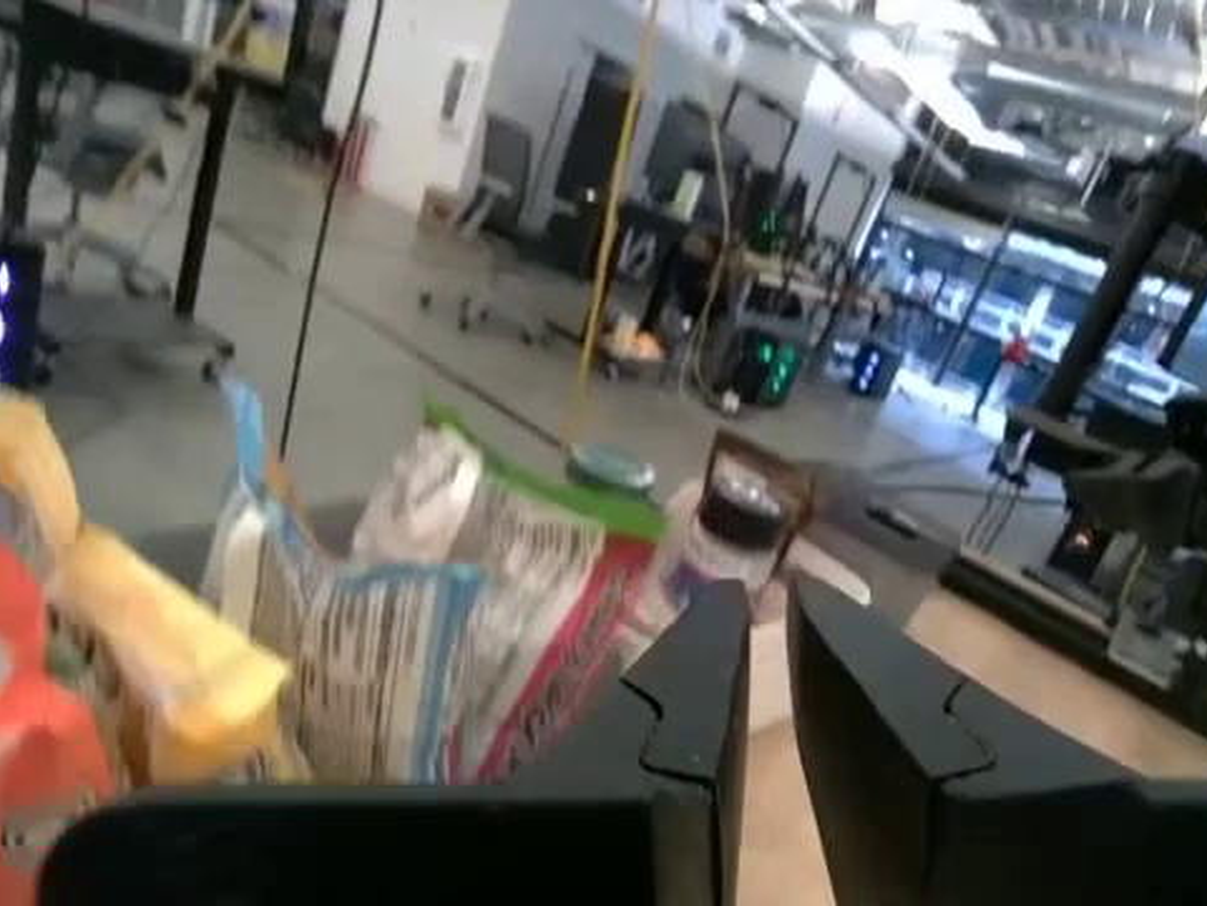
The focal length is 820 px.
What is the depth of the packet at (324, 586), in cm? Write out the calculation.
Actual span ≈ 7.3 cm
Opposite edges: (208, 573), (473, 604)
Span in pixels = √((473 − 208)² + (604 − 573)²) = 267 px
Depth = focal length × actual span / span in pixels = 820 × 7.3 / 267 = 22.4 cm
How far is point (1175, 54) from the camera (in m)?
4.323
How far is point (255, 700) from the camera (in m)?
0.158
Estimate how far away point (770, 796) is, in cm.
39.0
